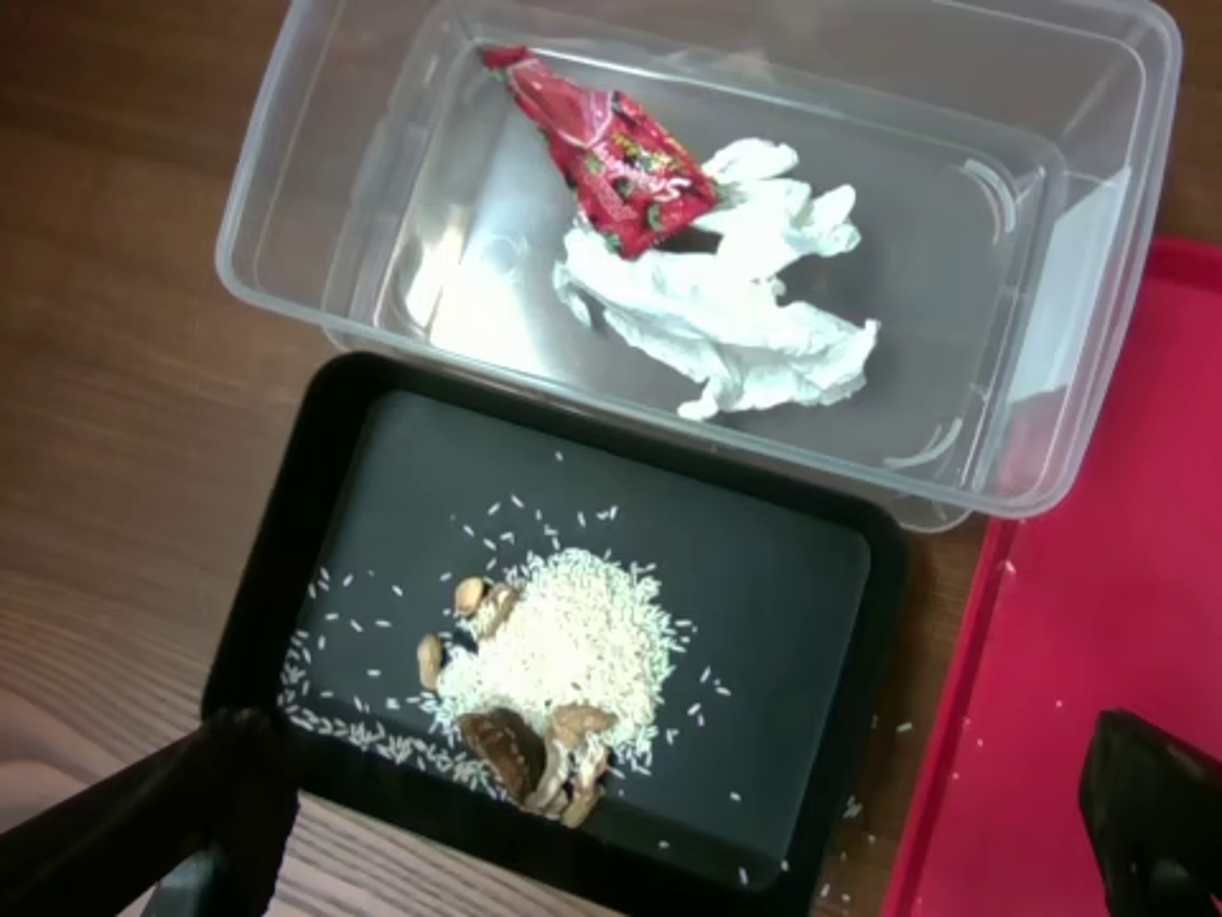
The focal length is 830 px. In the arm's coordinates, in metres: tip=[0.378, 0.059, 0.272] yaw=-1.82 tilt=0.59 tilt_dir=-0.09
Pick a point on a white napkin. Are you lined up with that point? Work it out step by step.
White napkin: pixel (775, 355)
Spot straight below the gripper: (753, 616)
Gap right in the image: about 0.011 m
Gap up in the image: about 0.111 m
Image right, in the arm's axes = (cos(yaw), sin(yaw)) = (cos(-1.82), sin(-1.82)) = (-0.247, -0.969)
Image up, in the arm's axes = (-sin(yaw), cos(yaw)) = (0.969, -0.247)
Move = gap right * image right + gap up * image up = 0.011 * (-0.247, -0.969) + 0.111 * (0.969, -0.247) = (0.105, -0.038) m
Goal = tip + move = (0.378, 0.059) + (0.105, -0.038) = (0.483, 0.021) m
Distance to move = sqrt(0.105^2 + (-0.038)^2) = 0.112 m
Lined up (within 0.02 m)? 0.112 >= 0.02, so no
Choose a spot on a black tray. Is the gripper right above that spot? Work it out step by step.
Black tray: pixel (418, 449)
Spot straight below the gripper: (753, 616)
Gap right in the image: about -0.158 m
Gap up in the image: about 0.076 m
Image right, in the arm's axes = (cos(yaw), sin(yaw)) = (cos(-1.82), sin(-1.82)) = (-0.247, -0.969)
Image up, in the arm's axes = (-sin(yaw), cos(yaw)) = (0.969, -0.247)
Move = gap right * image right + gap up * image up = -0.158 * (-0.247, -0.969) + 0.076 * (0.969, -0.247) = (0.113, 0.134) m
Goal = tip + move = (0.378, 0.059) + (0.113, 0.134) = (0.491, 0.193) m
Distance to move = sqrt(0.113^2 + 0.134^2) = 0.175 m
Lined up (within 0.02 m)? 0.175 >= 0.02, so no
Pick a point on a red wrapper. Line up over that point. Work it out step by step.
Red wrapper: pixel (645, 189)
Spot straight below the gripper: (753, 616)
Gap right in the image: about -0.045 m
Gap up in the image: about 0.186 m
Image right, in the arm's axes = (cos(yaw), sin(yaw)) = (cos(-1.82), sin(-1.82)) = (-0.247, -0.969)
Image up, in the arm's axes = (-sin(yaw), cos(yaw)) = (0.969, -0.247)
Move = gap right * image right + gap up * image up = -0.045 * (-0.247, -0.969) + 0.186 * (0.969, -0.247) = (0.191, -0.002) m
Goal = tip + move = (0.378, 0.059) + (0.191, -0.002) = (0.569, 0.057) m
Distance to move = sqrt(0.191^2 + (-0.002)^2) = 0.191 m
Lined up to begin with (within 0.02 m)? 0.191 >= 0.02, so no
